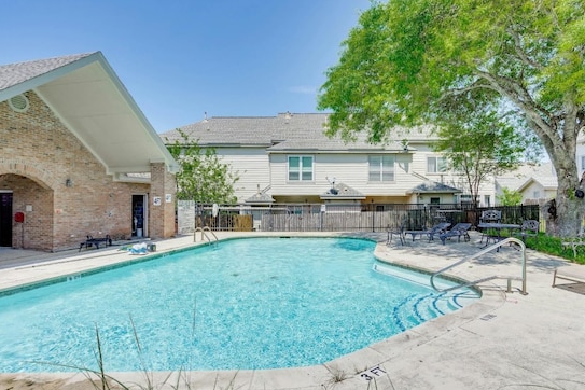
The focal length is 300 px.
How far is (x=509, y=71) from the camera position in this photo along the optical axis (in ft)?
40.8

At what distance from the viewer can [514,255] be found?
9335mm

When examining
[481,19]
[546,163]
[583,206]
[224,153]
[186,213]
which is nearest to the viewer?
[481,19]

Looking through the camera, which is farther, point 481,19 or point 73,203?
point 73,203

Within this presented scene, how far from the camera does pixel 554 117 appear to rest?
1156 cm

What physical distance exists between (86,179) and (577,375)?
16014 millimetres

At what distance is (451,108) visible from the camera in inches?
558

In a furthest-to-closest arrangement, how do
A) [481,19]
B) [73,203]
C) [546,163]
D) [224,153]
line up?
[546,163] → [224,153] → [73,203] → [481,19]

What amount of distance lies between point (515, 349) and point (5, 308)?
9358mm

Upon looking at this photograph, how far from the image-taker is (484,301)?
516 centimetres

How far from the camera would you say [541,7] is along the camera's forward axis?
8276mm

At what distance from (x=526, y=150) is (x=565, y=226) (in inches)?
357

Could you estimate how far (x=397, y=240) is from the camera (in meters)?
14.5

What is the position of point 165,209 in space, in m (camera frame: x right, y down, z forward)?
(-6.39, 0.74, 15.75)

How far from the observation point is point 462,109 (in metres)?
14.4

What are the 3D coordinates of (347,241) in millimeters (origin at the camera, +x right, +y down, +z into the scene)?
(3061, 2593, 16662)

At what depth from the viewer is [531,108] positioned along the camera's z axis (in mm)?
10925

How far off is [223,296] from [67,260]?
626 cm

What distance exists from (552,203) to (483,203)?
14.8 m

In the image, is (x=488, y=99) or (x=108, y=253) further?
(x=488, y=99)

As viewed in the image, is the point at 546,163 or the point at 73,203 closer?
the point at 73,203

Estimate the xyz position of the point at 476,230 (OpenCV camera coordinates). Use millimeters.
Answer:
(11185, 2128, 17872)

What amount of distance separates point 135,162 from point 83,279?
7.57m
